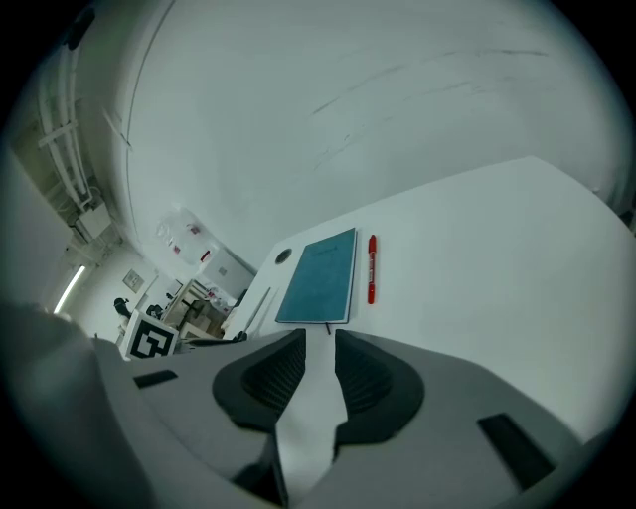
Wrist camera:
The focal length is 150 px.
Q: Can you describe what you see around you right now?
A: I'm looking across a white table against a pale, scuffed wall, with a teal notebook, a red pen and a small dark round object on it. To the left, the room opens onto a cluttered area with shelves or furniture, a bright strip light and white pipes overhead. The view is a wide fisheye, darkened at the corners.
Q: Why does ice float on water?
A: Ice floats because water expands as it freezes, making ice less dense than liquid water.
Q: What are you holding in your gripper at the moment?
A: Nothing, it's open and empty.
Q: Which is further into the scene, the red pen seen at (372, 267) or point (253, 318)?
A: Point (253, 318)
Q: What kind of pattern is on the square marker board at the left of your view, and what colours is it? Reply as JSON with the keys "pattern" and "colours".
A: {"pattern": "blocky square marker code", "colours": ["black", "white"]}
